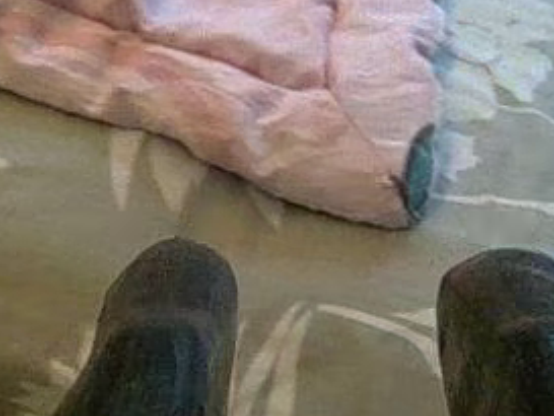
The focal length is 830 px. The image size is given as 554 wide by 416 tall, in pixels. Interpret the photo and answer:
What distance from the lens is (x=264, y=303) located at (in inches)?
12.43

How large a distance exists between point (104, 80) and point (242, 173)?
2.75 inches

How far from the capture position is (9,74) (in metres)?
0.341

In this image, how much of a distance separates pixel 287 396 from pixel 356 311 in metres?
0.042

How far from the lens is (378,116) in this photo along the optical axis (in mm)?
321

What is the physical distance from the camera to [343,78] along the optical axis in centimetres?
33.1

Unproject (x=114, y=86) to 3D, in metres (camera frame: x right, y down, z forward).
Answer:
(-0.066, -0.049, 0.335)

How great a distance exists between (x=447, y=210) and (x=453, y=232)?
0.034ft

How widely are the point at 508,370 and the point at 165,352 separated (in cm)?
3.1

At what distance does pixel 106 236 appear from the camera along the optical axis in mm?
324

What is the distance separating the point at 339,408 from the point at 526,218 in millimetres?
110

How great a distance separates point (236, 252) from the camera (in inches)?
12.67

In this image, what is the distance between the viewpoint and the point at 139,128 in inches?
13.30

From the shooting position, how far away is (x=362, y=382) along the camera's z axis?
307 millimetres

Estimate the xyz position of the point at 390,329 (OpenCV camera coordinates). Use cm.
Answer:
(4.3, 4.7, 31.1)

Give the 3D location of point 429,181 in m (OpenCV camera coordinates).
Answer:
(0.060, -0.010, 0.325)

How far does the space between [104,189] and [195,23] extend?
0.080m

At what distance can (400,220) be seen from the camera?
31.9cm
